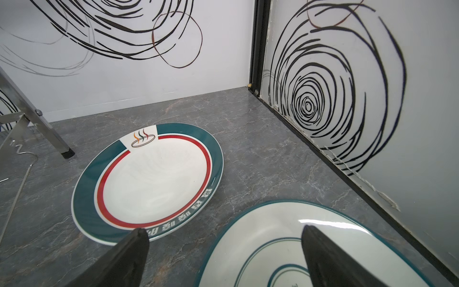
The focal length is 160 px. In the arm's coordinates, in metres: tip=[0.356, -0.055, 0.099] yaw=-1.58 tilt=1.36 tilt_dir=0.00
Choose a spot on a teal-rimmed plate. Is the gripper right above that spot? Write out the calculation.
Teal-rimmed plate: pixel (149, 182)
Spot straight below the gripper: (227, 275)
Error right in the image: about -0.110 m
Error up in the image: about 0.104 m
Image right, in the arm's axes = (cos(yaw), sin(yaw)) = (cos(-1.58), sin(-1.58)) = (-0.009, -1.000)
Image up, in the arm's axes = (-sin(yaw), cos(yaw)) = (1.000, -0.009)
Move = error right * image right + error up * image up = -0.110 * (-0.009, -1.000) + 0.104 * (1.000, -0.009) = (0.105, 0.109) m
New position = tip + move = (0.356, -0.055) + (0.105, 0.109) = (0.461, 0.054) m
Length of the move = sqrt(0.105^2 + 0.109^2) = 0.151 m
Lined up (within 0.02 m)? 0.151 >= 0.02, so no
